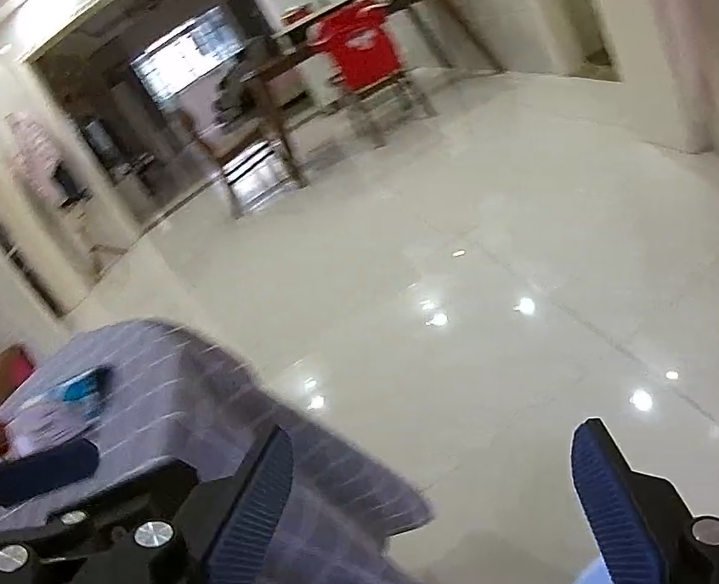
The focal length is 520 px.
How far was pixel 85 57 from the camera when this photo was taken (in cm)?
433.7

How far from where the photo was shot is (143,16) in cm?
433.4

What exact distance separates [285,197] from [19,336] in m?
2.046

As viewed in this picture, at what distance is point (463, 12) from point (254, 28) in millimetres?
2497

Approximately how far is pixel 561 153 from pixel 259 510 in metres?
2.003

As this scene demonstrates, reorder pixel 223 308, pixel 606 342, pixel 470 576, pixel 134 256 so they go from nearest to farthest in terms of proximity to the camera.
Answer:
pixel 470 576, pixel 606 342, pixel 223 308, pixel 134 256

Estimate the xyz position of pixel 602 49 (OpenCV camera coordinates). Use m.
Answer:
(1.295, -1.351, 2.441)

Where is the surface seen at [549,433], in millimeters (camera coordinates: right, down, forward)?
(373, 285, 970)

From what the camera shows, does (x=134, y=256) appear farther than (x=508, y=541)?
Yes

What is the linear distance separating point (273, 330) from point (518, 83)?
196.9 cm

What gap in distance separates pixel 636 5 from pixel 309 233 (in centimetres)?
168.4

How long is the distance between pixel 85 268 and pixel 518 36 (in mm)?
3880

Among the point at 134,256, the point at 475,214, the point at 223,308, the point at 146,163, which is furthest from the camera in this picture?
the point at 146,163

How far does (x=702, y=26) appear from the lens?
1086 mm

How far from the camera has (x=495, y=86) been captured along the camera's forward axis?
2.851 m

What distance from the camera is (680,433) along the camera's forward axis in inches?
31.55

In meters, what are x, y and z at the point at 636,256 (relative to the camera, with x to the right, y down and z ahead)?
(0.711, -0.095, 1.219)

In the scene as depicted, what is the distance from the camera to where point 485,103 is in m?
2.693

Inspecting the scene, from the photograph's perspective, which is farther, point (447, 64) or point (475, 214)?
point (447, 64)

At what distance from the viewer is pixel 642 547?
69mm

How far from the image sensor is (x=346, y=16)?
2.534 meters

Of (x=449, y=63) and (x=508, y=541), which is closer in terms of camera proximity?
(x=508, y=541)

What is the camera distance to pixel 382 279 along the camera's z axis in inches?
69.27
